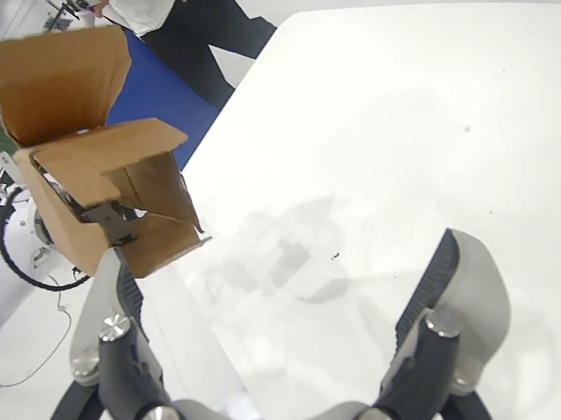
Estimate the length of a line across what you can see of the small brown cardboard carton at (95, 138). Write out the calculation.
Real size ≈ 15.7 cm
Opposite edges: (47, 34), (156, 269)
Apparent size = √((156 − 47)² + (269 − 34)²) = 259 px
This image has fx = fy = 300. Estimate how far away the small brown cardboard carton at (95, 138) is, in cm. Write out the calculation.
Distance = focal length × real size / apparent size = 300 × 15.7 / 259 = 18.2 cm
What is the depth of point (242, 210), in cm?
51.9
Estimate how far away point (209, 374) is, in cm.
133.0
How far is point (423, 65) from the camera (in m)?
0.401
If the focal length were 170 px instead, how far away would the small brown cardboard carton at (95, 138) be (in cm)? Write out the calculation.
Distance = focal length × real size / apparent size = 170 × 15.7 / 259 = 10.3 cm
